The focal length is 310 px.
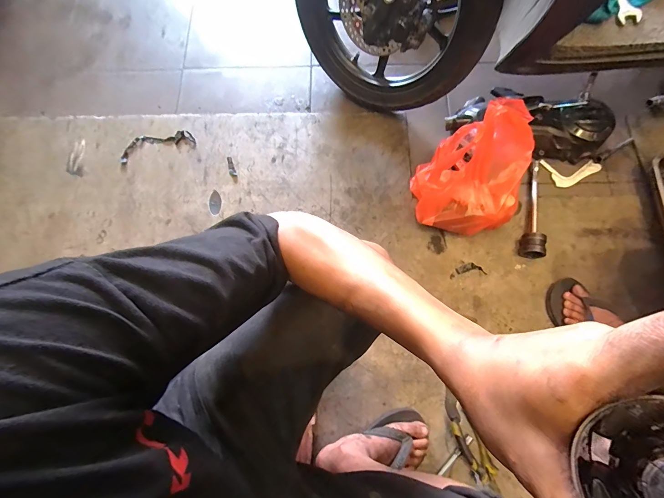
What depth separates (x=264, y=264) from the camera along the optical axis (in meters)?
0.287

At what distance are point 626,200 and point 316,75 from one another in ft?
3.017

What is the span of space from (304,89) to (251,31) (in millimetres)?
508

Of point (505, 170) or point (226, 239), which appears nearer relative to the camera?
point (226, 239)

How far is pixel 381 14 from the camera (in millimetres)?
663

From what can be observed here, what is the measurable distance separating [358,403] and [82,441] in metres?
0.636

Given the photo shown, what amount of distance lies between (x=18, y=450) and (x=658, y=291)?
1121 millimetres

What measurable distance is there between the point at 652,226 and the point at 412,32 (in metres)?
0.769

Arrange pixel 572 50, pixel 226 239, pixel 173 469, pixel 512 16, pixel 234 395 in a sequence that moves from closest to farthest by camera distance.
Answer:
pixel 173 469
pixel 226 239
pixel 234 395
pixel 572 50
pixel 512 16

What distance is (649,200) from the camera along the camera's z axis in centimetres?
82.2

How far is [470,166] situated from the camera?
0.686 meters

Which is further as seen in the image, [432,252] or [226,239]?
[432,252]

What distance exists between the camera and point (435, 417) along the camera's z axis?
0.696 metres

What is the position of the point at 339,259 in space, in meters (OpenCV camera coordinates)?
(0.007, 0.009, 0.272)

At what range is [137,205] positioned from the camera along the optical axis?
2.744 feet

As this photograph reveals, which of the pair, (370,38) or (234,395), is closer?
(234,395)

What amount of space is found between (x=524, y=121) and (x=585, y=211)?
0.356 m

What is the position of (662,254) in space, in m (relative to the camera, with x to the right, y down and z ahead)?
(0.812, 0.013, 0.771)

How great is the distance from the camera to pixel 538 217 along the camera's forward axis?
810 millimetres

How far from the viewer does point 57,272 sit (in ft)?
0.590

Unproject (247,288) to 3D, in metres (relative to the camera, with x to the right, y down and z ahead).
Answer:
(-0.072, 0.034, 0.270)

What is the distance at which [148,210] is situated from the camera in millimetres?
840

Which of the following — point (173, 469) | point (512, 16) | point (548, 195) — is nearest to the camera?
point (173, 469)
